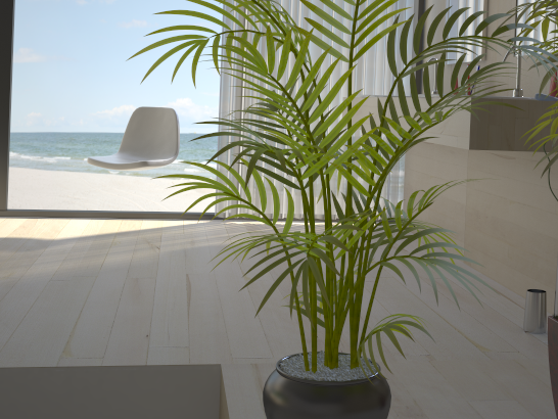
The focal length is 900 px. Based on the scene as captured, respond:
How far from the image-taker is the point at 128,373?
256 cm

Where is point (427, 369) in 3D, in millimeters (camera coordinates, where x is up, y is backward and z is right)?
(-448, -2578, 419)

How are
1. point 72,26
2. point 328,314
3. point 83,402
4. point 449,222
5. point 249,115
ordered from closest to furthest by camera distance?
point 328,314 → point 83,402 → point 449,222 → point 249,115 → point 72,26

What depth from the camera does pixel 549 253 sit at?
3.30 meters

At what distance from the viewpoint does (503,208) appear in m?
3.78

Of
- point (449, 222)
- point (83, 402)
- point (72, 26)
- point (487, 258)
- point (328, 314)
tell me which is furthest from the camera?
point (72, 26)

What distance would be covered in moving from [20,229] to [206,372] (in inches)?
105

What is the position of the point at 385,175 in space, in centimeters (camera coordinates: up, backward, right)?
(7, -180, 21)

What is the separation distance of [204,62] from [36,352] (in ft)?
43.2

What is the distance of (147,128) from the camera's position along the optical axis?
5165 millimetres

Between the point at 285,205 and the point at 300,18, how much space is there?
113 cm

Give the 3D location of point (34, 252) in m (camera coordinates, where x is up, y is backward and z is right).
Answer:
(-0.19, -4.27, -1.11)

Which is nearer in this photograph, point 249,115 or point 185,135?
point 249,115

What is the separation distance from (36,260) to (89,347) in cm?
146

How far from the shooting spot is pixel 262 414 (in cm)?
220

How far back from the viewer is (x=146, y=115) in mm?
5169

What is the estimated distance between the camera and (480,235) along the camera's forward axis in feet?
13.3

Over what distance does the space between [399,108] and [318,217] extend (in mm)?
1645

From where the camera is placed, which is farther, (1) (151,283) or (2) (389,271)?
(2) (389,271)

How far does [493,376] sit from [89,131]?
13599mm

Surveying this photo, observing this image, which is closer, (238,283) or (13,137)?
(238,283)

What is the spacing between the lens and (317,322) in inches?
76.3

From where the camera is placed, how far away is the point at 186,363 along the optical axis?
2.60 meters
